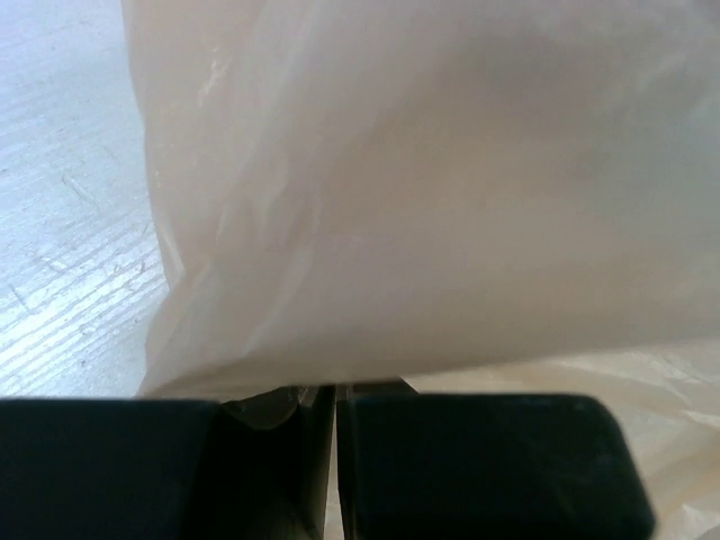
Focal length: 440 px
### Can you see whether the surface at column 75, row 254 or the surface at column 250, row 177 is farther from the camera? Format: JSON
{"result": "surface at column 250, row 177"}

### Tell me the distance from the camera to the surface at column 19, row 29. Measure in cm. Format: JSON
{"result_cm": 13.7}

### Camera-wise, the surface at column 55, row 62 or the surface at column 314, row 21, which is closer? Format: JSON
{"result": "surface at column 55, row 62"}

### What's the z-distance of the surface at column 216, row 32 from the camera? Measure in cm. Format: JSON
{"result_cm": 15.6}

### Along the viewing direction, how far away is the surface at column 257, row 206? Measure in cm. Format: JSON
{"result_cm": 16.7}

